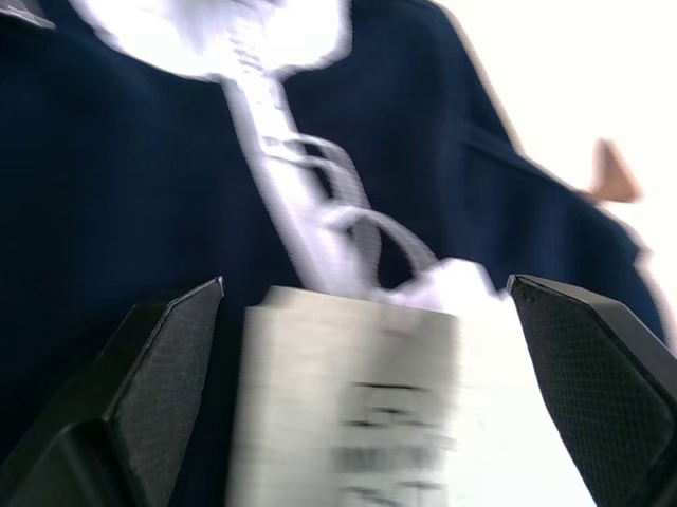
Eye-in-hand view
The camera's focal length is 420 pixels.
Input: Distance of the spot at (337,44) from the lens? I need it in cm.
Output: About 15.8 centimetres.
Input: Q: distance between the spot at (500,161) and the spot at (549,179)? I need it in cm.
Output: Roughly 2.4 centimetres in a straight line.
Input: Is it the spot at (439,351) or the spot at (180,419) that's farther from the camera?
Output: The more distant is the spot at (439,351).
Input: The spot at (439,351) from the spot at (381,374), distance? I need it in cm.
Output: Estimated: 1.7 centimetres.
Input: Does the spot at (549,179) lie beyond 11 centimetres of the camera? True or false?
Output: True.
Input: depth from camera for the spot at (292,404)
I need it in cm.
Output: 8.5 centimetres from the camera.
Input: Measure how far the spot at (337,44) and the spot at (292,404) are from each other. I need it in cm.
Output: 13.2 centimetres
